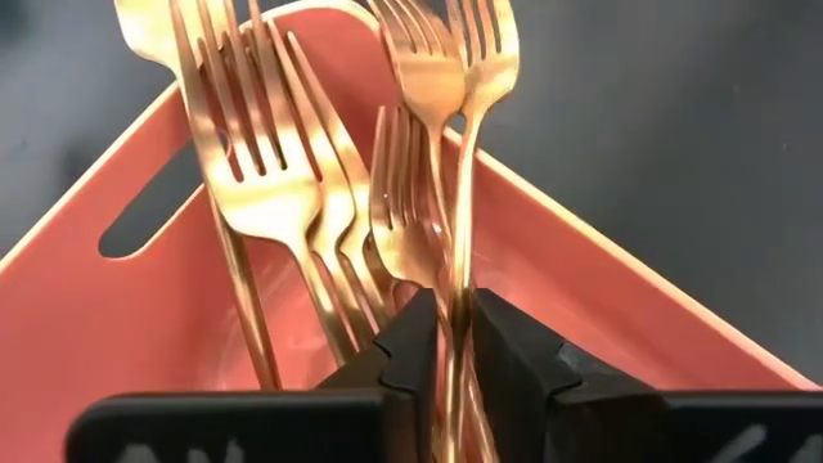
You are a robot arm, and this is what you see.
The forward offset of the orange bin at (115, 296) from the gripper's fingertips along the gripper's axis is 1.3 cm.
The orange bin at (115, 296) is positioned to the gripper's left.
